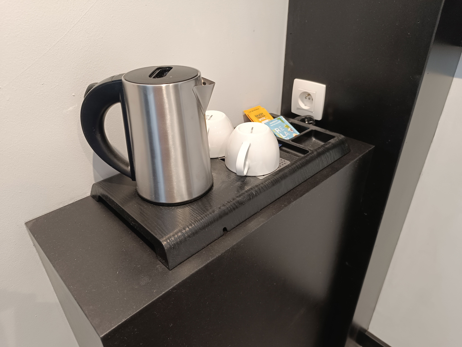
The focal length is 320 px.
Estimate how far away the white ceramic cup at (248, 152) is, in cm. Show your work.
Edges: (225, 151), (279, 151)
Real size ~ 8.9 cm
Size in the image = 279 - 225 = 54 px
Depth = focal length * real size / size in the image = 320 * 8.9 / 54 = 52.7 cm
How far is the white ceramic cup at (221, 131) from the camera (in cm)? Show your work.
Edges: (216, 110), (221, 157)
Real size ~ 8.5 cm
Size in the image = sqrt((221 - 216)**2 + (157 - 110)**2) = 47 px
Depth = focal length * real size / size in the image = 320 * 8.5 / 47 = 57.9 cm
